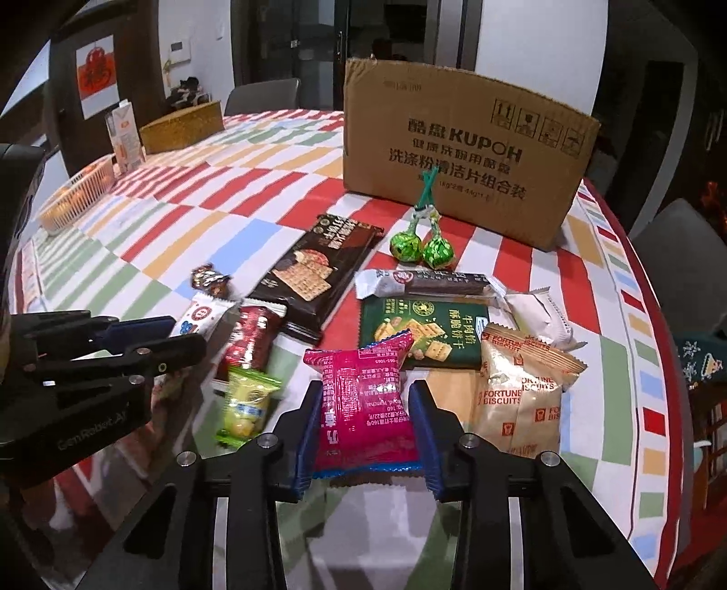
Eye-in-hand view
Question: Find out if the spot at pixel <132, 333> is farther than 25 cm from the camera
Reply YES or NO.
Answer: NO.

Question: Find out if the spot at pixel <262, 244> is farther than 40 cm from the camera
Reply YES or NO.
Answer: NO.

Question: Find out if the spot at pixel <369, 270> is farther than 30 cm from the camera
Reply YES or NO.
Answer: NO.

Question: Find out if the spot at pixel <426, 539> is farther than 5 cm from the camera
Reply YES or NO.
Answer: YES.

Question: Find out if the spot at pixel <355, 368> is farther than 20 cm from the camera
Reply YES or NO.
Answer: NO.

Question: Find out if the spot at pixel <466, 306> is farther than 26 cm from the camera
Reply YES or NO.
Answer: NO.

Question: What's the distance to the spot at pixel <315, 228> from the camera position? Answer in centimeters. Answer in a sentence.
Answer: From where the picture was taken, the spot at pixel <315, 228> is about 22 cm away.

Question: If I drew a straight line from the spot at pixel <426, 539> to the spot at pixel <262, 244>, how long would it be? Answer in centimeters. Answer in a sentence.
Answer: A string stretched from the spot at pixel <426, 539> to the spot at pixel <262, 244> would measure 25 cm.

